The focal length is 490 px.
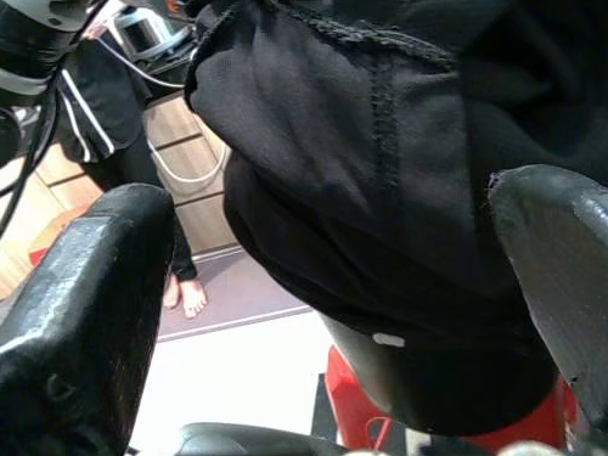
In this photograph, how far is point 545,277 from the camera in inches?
3.34

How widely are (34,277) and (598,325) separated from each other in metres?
0.078

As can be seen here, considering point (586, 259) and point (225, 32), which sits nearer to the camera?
point (586, 259)

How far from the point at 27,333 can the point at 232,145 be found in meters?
0.146

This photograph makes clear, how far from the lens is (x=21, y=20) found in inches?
10.35

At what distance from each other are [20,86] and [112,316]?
0.286 m

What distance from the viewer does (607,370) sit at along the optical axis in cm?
7.1

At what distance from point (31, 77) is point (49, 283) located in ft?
0.929

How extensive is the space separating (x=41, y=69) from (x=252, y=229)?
0.529 feet

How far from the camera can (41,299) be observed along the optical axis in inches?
2.32

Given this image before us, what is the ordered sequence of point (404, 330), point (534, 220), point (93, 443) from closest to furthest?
point (93, 443), point (534, 220), point (404, 330)

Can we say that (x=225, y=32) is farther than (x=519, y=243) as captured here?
Yes

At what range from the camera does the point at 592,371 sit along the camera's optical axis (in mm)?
74

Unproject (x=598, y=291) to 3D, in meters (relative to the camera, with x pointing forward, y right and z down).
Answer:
(0.070, 0.042, 0.009)

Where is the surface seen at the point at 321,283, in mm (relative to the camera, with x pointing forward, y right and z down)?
(278, 10, 31)

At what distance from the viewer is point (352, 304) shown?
0.286 meters

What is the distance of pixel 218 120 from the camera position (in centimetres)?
19.5

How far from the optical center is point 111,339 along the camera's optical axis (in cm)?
6.4

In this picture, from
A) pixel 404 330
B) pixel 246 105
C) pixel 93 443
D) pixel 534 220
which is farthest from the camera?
pixel 404 330

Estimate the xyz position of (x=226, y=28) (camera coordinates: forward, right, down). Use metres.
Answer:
(0.190, -0.030, -0.078)

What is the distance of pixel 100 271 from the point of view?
0.063m

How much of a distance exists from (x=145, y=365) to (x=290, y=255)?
0.643ft

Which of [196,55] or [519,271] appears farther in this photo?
[196,55]
